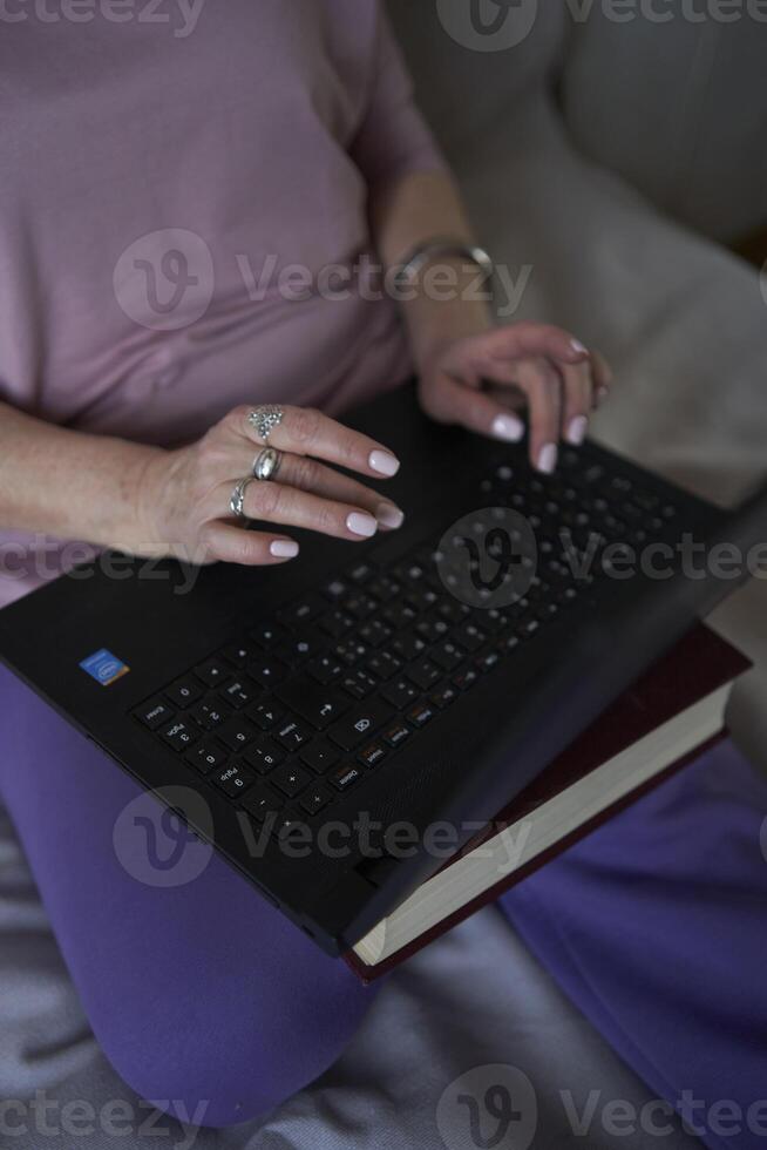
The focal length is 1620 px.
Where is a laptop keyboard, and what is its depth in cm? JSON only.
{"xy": [381, 653], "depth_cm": 86.1}
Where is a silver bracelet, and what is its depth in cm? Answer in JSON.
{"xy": [443, 254], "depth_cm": 110.2}
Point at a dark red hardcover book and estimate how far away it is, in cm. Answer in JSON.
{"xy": [590, 753], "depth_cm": 86.1}
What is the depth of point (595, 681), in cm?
86.8
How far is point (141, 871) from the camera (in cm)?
87.3
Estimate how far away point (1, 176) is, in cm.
86.6
